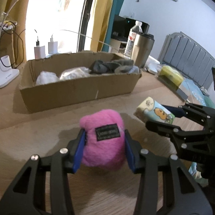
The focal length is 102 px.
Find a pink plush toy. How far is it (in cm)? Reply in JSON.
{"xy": [102, 139], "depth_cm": 9.6}
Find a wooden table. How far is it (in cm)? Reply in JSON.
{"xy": [21, 140], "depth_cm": 12.2}
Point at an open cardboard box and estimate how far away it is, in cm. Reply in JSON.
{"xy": [77, 89], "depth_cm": 17.2}
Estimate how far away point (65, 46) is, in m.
1.223
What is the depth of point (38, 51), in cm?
24.4
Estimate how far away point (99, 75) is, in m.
0.168
